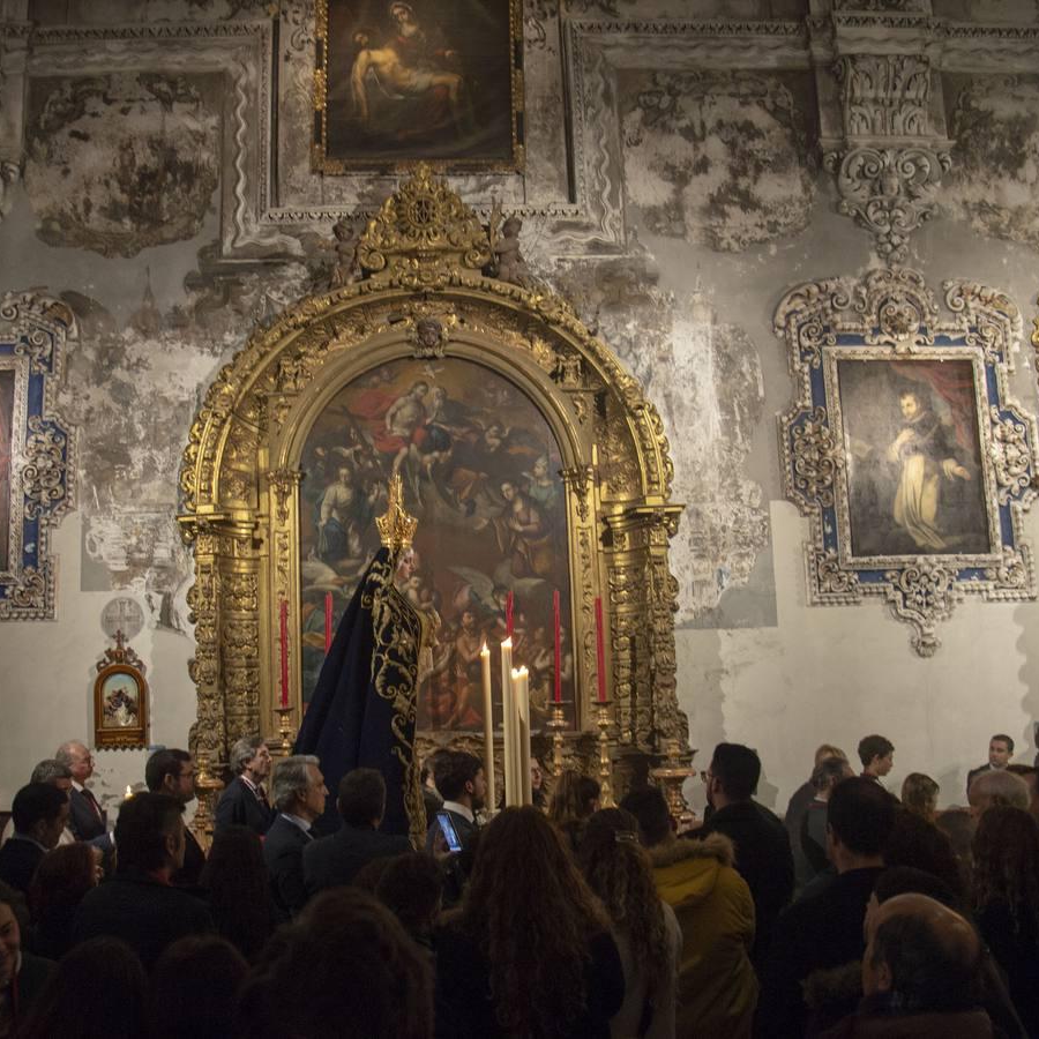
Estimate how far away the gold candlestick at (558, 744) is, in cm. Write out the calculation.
Endpoints: (557, 701), (555, 777)
Real size ≈ 40.4 cm
Size in pixels = √((557 - 555)² + (777 - 701)²) = 76 px
Focal length ≈ 1370 px
Depth = focal length · real size / size in pixels = 1370 · 40.4 / 76 = 728.3 cm
